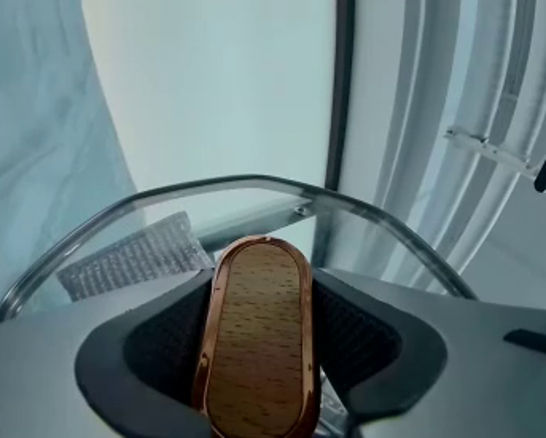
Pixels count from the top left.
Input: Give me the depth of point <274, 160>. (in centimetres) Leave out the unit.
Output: 121.7
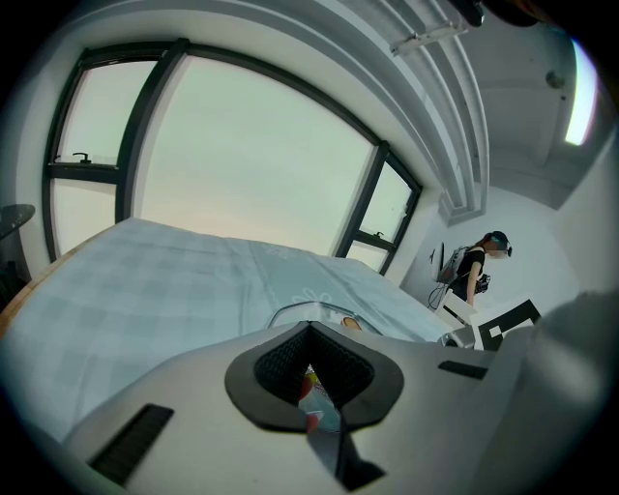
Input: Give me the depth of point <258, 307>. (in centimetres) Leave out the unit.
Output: 30.4
